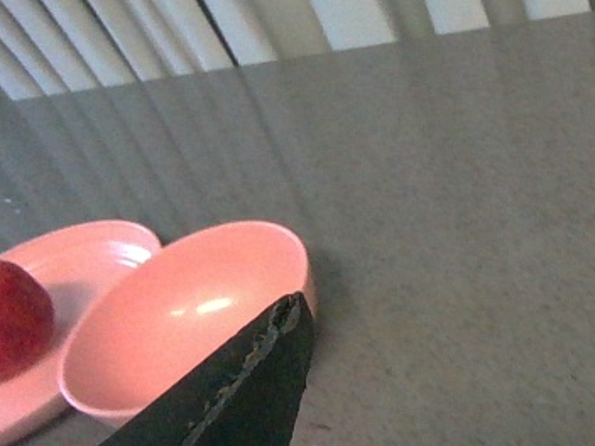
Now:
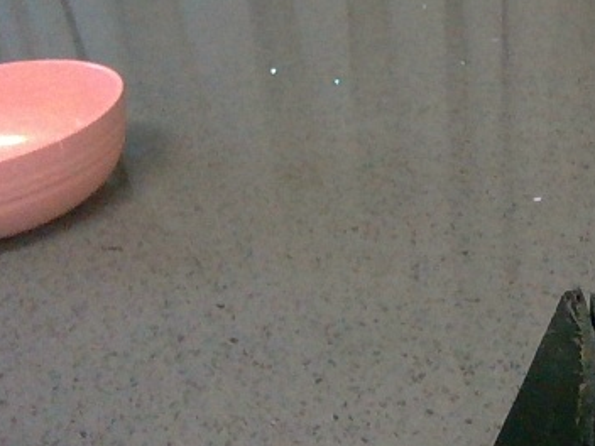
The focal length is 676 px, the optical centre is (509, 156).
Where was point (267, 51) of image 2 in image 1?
[427, 138]
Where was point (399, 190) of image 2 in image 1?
[579, 344]
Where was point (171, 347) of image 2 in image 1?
out of view
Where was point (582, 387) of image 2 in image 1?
on the gripper
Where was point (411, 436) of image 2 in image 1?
out of view
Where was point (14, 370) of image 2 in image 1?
out of view
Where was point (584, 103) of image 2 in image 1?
out of view
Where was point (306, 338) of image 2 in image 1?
out of view
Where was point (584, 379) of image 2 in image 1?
on the gripper
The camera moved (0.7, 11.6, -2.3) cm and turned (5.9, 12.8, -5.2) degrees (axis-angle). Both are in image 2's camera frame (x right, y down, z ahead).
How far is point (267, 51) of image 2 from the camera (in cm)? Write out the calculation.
Match in image 1: (427, 138)
Lens distortion: small
Corrected for the turn = (427, 138) rotated by (-5.9, -12.8, 5.2) degrees = (265, 194)
Shift in y = 194 − 51 = 143 px
Pixels from centre = 194 − 156 = 38 px
Depth = (focal length × move down − pixels from centre × move ahead) / shift = (676 × 11.6 − 38 × (-2.3)) / 143 = (7841.6 − (-87.4)) / 143 = 7929 / 143 = 55.4 cm
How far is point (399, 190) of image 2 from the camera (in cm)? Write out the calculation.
Match in image 1: (579, 344)
Lens distortion: small
Corrected for the turn = (579, 344) rotated by (-5.9, -12.8, 5.2) degrees = (406, 422)
Shift in y = 422 − 190 = 232 px
Pixels from centre = 422 − 156 = 266 px
Depth = (focal length × move down − pixels from centre × move ahead) / shift = (676 × 11.6 − 266 × (-2.3)) / 232 = (7841.6 − (-611.8)) / 232 = 8453.4 / 232 = 36.4 cm
